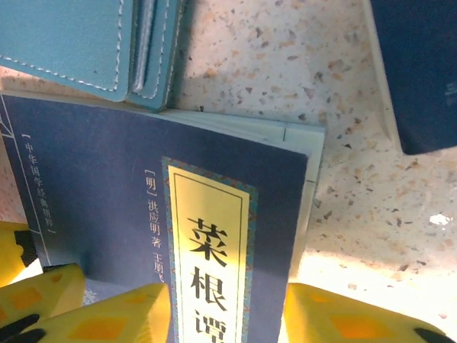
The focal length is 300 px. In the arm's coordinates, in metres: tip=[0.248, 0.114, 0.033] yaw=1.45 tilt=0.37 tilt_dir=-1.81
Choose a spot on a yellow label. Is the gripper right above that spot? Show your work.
Yellow label: at (209, 260)
Going straight down, the gripper lands at: (238, 273)
Offset right in the image ~ -0.011 m
Offset up in the image ~ 0.003 m
Image right, in the arm's axes = (cos(yaw), sin(yaw)) = (cos(1.45), sin(1.45)) = (0.121, 0.993)
Image up, in the arm's axes = (-sin(yaw), cos(yaw)) = (-0.993, 0.121)
Move = offset right * image right + offset up * image up = -0.011 * (0.121, 0.993) + 0.003 * (-0.993, 0.121) = (-0.004, -0.011) m
New position = tip + move = (0.248, 0.114) + (-0.004, -0.011) = (0.244, 0.103) m
Length of the move = sqrt((-0.004)**2 + (-0.011)**2) = 0.012 m
Lined up (within 0.02 m)? 0.012 < 0.02, so yes
